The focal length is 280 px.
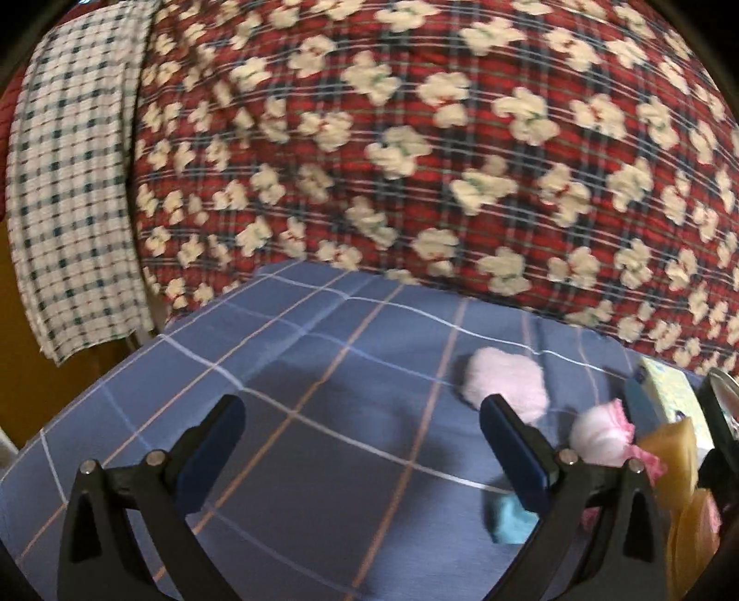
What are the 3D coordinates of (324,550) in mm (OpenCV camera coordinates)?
(-20, 126, 113)

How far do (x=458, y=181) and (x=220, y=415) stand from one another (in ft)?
1.074

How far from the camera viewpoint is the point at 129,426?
0.151 metres

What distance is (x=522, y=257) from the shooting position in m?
0.310

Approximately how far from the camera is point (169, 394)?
0.188 metres

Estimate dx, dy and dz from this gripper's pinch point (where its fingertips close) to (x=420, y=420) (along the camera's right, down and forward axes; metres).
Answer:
(0.044, 0.043, 0.068)

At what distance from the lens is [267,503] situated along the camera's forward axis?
5.25 inches

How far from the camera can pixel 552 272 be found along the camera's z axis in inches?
11.92

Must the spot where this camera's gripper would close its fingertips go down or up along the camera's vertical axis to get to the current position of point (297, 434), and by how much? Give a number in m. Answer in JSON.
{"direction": "down", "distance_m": 0.047}

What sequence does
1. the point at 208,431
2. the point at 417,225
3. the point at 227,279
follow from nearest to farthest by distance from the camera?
1. the point at 208,431
2. the point at 417,225
3. the point at 227,279

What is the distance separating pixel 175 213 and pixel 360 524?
66.3 centimetres

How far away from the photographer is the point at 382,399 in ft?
0.707

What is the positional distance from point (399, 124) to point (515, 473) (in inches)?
13.74

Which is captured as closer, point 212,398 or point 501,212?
point 212,398

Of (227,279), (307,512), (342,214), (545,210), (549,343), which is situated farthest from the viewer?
(227,279)

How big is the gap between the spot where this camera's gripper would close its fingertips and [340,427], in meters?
0.075

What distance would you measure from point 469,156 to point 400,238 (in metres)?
0.146

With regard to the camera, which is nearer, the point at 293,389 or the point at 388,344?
the point at 293,389

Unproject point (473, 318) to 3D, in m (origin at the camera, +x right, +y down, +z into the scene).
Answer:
(0.137, 0.002, 0.327)

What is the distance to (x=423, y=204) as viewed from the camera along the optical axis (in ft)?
1.068

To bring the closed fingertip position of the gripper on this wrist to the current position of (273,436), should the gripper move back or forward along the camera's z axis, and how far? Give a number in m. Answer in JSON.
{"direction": "forward", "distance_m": 0.045}

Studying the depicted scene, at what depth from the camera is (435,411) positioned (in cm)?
20.6

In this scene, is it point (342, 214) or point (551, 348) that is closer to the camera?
point (551, 348)

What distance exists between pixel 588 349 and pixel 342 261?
0.391m

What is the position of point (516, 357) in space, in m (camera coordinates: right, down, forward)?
(0.137, 0.036, 0.221)

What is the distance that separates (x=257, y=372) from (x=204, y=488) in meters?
0.165

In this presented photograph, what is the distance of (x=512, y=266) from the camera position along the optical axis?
322 millimetres
